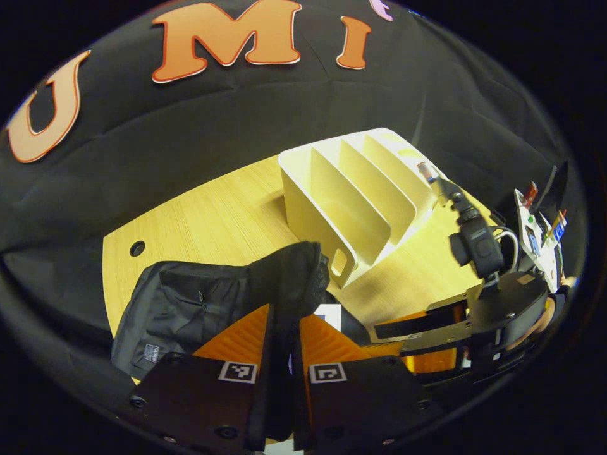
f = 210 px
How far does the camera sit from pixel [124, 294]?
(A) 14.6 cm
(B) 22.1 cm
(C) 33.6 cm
C
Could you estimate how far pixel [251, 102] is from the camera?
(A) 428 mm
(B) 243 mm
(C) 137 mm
A
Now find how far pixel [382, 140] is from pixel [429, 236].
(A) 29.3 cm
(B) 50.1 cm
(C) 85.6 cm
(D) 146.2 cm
A
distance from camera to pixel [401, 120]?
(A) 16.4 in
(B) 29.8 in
B
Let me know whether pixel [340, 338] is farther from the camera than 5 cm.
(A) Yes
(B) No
A
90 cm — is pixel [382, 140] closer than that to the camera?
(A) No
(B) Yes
B
